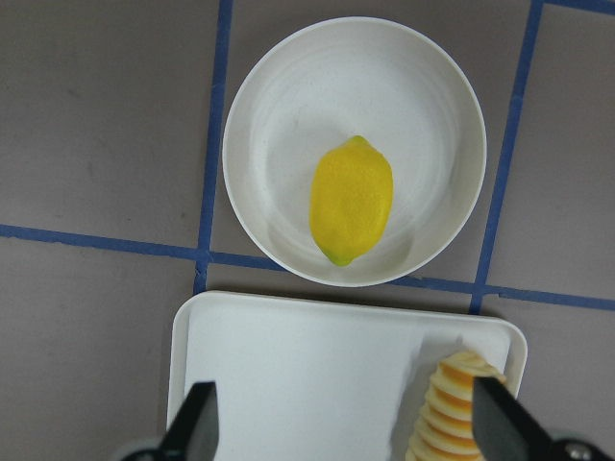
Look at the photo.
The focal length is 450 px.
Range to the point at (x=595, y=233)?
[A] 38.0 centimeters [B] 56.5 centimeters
A

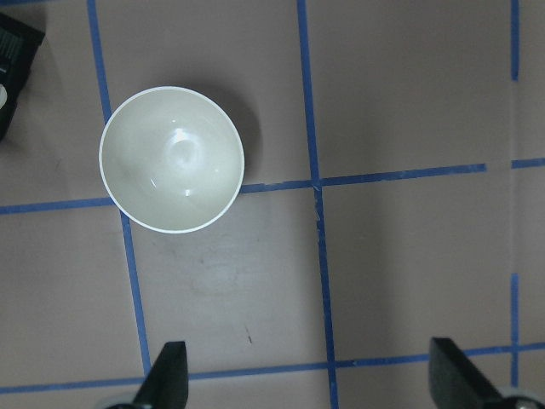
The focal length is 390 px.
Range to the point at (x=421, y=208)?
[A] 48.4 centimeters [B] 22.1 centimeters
A

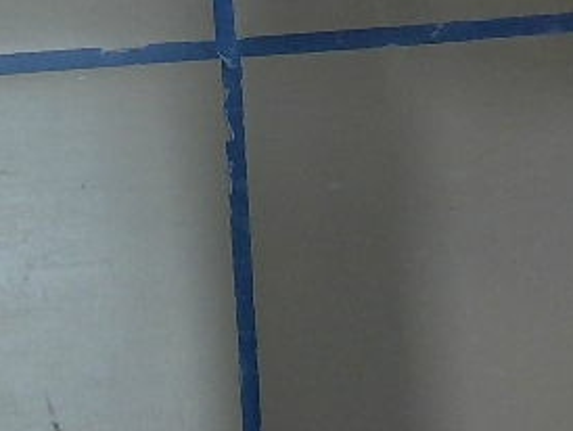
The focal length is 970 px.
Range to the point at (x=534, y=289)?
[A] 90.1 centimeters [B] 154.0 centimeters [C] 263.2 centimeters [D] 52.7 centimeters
D

